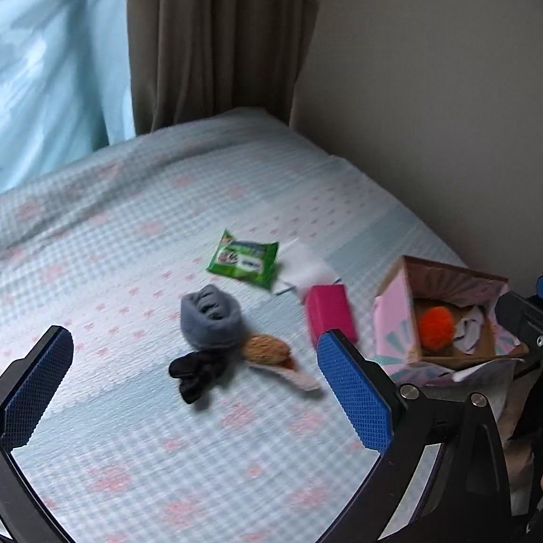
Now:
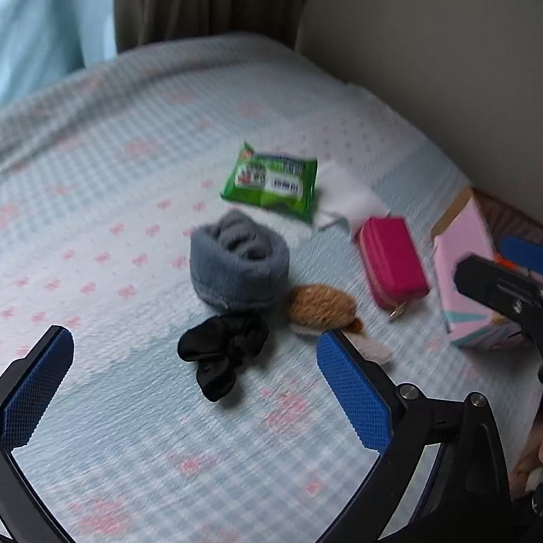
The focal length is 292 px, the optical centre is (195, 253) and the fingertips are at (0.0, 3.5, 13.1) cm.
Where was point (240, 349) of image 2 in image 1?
[208, 372]
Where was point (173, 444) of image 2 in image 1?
[162, 431]
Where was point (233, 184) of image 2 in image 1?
[215, 262]
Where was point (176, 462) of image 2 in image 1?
[163, 442]
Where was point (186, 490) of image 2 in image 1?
[168, 462]
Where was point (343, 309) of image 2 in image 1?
[276, 351]
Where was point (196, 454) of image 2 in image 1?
[177, 438]
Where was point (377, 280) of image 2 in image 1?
[314, 332]
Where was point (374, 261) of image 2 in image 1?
[312, 318]
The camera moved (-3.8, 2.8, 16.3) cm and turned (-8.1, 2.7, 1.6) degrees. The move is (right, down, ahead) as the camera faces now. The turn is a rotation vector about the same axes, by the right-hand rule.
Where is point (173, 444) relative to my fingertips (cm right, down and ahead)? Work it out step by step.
Same point in image 1: (162, 431)
Lens distortion: too large to triangulate
Estimated depth: about 21.7 cm
Right of the camera: about -2.0 cm
Down from the camera: about 16.9 cm
From the fingertips = (right, down, depth) - fingertips = (-2.0, 16.9, 21.7) - (0.0, 3.5, 13.1) = (-2.0, 13.4, 8.6) cm
Would the fingertips close on that exact spot? no
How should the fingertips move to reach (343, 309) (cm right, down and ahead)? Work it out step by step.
Same point in image 1: (276, 351)
Lens distortion: too large to triangulate
Estimated depth: about 25.0 cm
Right of the camera: about 14.1 cm
Down from the camera: about 5.4 cm
From the fingertips = (right, down, depth) - fingertips = (14.1, 5.4, 25.0) - (0.0, 3.5, 13.1) = (14.1, 1.9, 11.9) cm
Would the fingertips close on that exact spot? no
